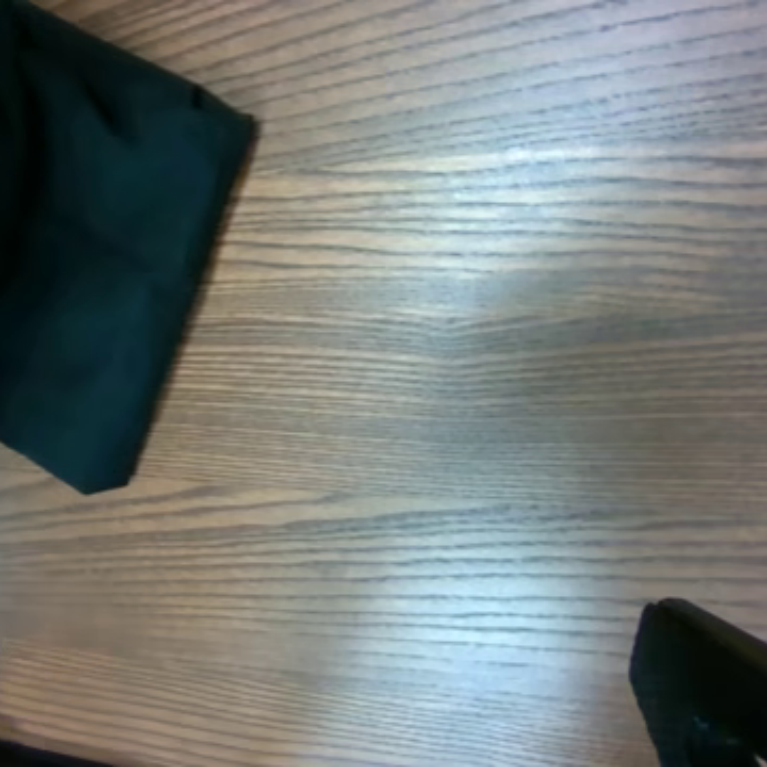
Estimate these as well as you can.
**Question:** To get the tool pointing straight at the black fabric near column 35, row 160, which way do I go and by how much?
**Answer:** Left: 5.8 inches; up: 1.0 inches

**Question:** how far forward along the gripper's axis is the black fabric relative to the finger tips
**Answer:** 11.9 inches

